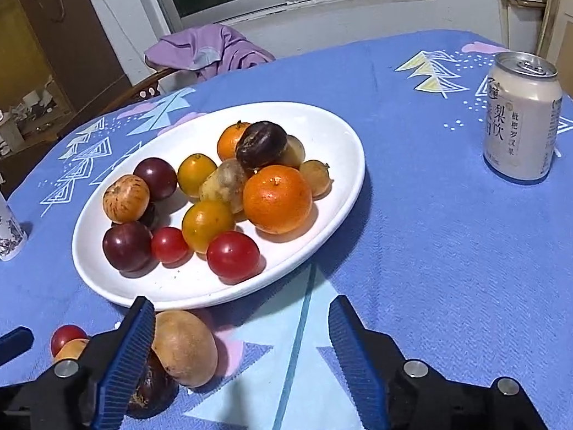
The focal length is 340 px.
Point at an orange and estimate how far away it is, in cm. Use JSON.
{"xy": [276, 194], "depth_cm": 21.5}
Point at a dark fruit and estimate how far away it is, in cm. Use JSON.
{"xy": [126, 244], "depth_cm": 23.6}
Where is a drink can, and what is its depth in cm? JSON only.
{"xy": [523, 104], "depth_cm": 16.3}
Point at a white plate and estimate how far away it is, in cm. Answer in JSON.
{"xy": [328, 139], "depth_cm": 28.6}
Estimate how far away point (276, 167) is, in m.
0.226
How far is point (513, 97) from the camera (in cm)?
16.7
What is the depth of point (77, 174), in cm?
48.4
